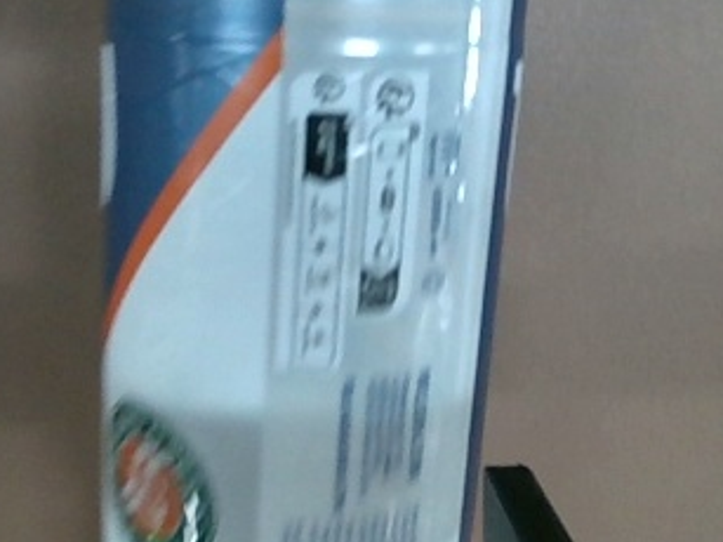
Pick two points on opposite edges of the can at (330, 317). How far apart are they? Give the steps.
Real size ~ 7.0 cm
Edges: (105, 316), (493, 318)
Apparent size = sqrt((493 - 105)**2 + (318 - 316)**2) = 388 px
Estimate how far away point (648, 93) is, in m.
0.210
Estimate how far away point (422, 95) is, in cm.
14.4
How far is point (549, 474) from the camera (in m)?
0.233
